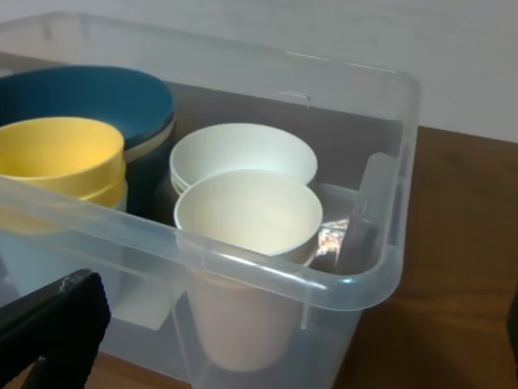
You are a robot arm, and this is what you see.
Query: How far in front of the tool tip does the yellow bowl at [59, 152] sit along the gripper's pointing direction, ignoring sideways offset (meters)? Roughly is fine. Return JSON.
Result: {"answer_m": 0.16}
Query: left/right distance from the fingertips to the container at [344, 104]
Measure in meters. Roughly is fine. Return JSON. Use signs: + is right.
Result: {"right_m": 0.04}
Query: how far away is the container at [344, 104] from the camera in this shot
Measure in meters. Roughly is fine. Return JSON.
Result: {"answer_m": 0.40}
Query: Does the yellow bowl at [59, 152] lie on the left-hand or right-hand side of the gripper? Return JSON.
Result: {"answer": "left"}
